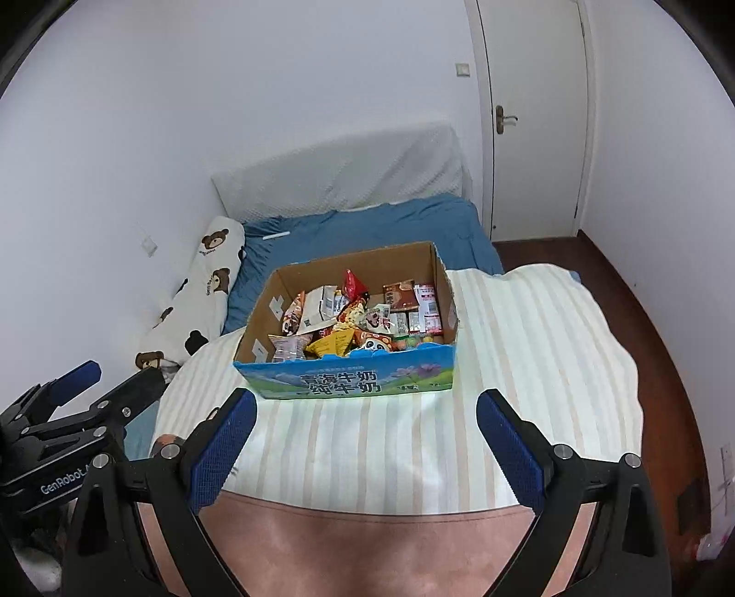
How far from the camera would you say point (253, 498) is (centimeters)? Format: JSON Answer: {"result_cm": 35.7}
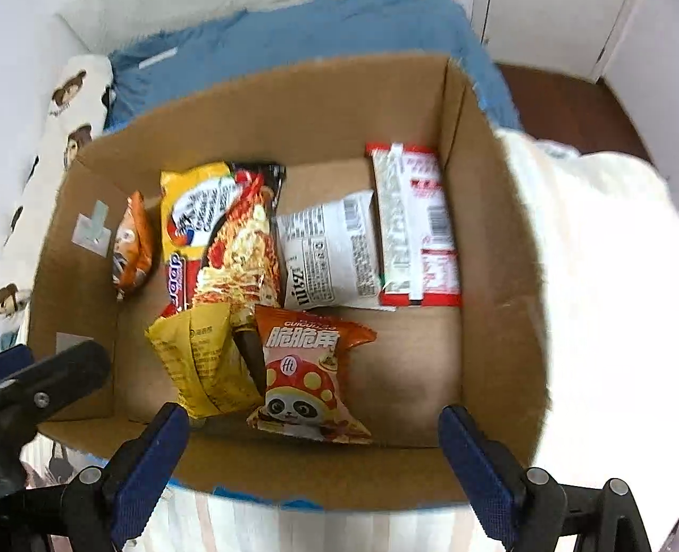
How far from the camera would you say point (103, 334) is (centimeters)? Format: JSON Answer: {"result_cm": 25.7}
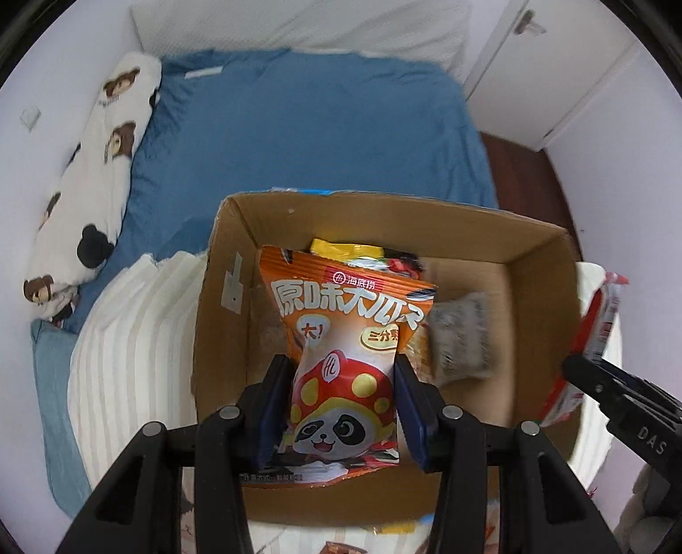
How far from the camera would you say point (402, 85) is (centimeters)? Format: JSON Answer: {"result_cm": 87.3}
